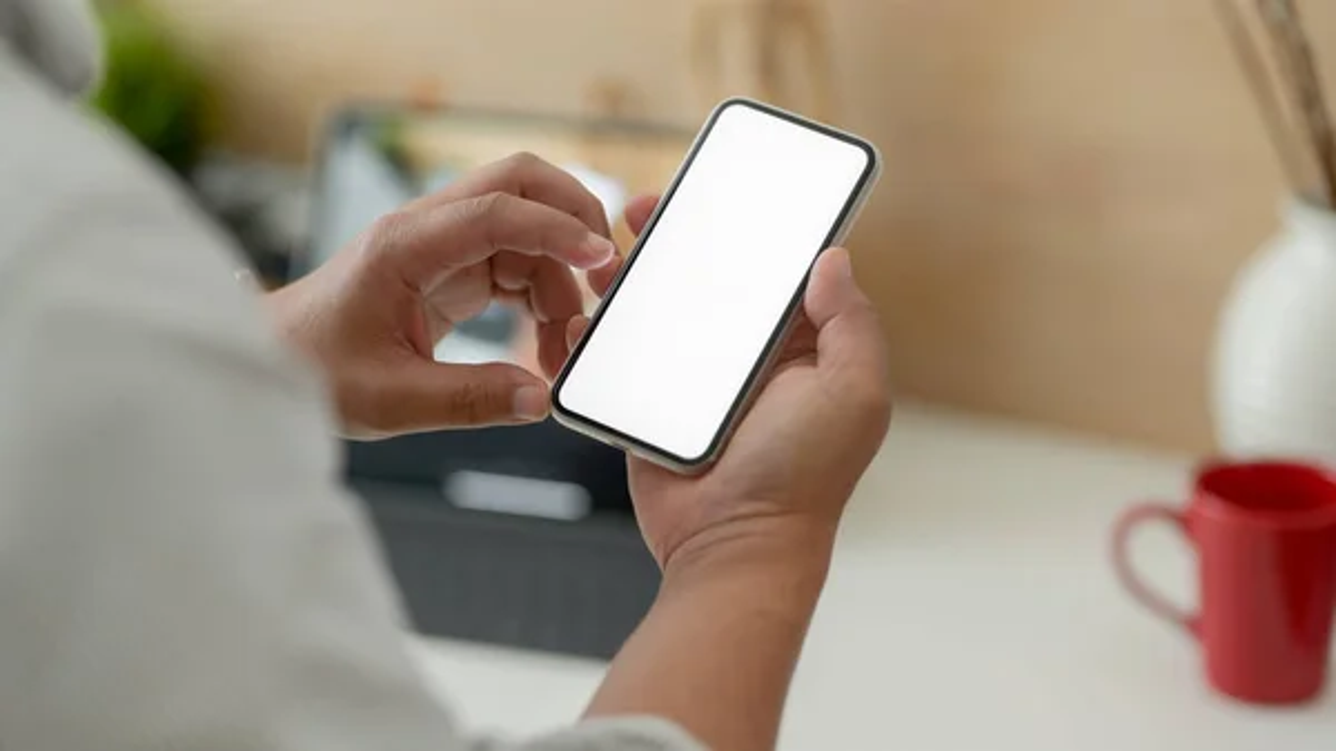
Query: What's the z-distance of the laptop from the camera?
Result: About 49.5 inches
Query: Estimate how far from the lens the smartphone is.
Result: About 38.9 inches
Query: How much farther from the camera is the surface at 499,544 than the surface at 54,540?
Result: About 23.1 inches
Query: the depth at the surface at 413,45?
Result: About 59.5 inches
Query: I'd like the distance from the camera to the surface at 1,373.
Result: About 24.5 inches
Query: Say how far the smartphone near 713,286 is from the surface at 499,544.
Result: About 10.5 inches
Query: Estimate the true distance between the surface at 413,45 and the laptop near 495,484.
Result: About 14.0 inches
